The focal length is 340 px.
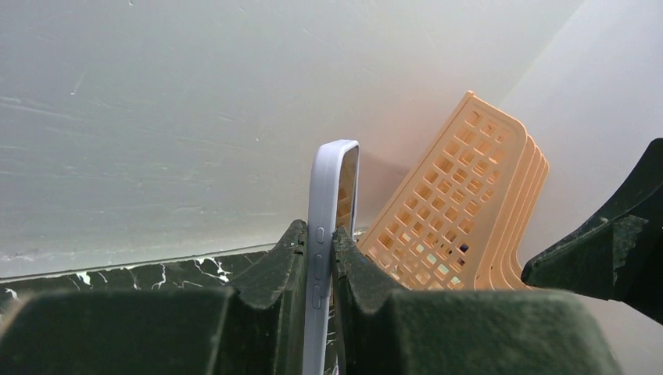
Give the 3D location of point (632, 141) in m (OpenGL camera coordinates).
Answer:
(0.516, 0.083, -0.562)

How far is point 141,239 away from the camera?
298 millimetres

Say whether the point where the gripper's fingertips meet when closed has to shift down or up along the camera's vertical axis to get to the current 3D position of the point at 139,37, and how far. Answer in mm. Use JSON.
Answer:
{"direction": "up", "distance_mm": 114}

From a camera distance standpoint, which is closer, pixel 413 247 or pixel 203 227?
pixel 203 227

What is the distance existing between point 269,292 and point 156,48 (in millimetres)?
212

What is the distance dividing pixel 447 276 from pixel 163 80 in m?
0.355

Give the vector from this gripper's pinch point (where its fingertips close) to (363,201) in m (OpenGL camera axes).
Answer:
(0.065, 0.001, -0.408)

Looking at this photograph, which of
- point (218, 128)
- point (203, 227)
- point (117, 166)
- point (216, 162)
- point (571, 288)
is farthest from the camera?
point (203, 227)

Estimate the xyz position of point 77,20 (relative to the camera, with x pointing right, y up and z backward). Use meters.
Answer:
(-0.139, 0.095, -0.186)

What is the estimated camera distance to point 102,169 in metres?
0.243

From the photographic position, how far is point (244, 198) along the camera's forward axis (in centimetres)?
36.1

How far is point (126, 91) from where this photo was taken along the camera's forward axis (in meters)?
0.225

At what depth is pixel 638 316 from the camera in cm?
54.3

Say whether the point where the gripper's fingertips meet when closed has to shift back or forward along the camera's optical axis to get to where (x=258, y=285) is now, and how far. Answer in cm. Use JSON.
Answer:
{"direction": "back", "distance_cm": 6.9}

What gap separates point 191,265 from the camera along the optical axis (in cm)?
32.2

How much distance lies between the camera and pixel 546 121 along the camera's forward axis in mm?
635

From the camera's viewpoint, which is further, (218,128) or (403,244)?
(403,244)

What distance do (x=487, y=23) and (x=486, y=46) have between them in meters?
0.046

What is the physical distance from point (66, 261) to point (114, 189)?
0.065 m

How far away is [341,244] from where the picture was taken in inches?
4.55

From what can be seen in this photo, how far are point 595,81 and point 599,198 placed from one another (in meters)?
0.208

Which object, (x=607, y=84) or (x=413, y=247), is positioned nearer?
(x=413, y=247)

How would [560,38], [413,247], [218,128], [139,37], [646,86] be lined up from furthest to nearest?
[560,38], [646,86], [413,247], [218,128], [139,37]

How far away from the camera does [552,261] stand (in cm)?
18.3

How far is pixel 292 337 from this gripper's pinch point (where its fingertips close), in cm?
7.5

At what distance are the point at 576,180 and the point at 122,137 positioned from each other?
0.700m

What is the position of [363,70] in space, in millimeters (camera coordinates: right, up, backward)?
(42, 132, -370)
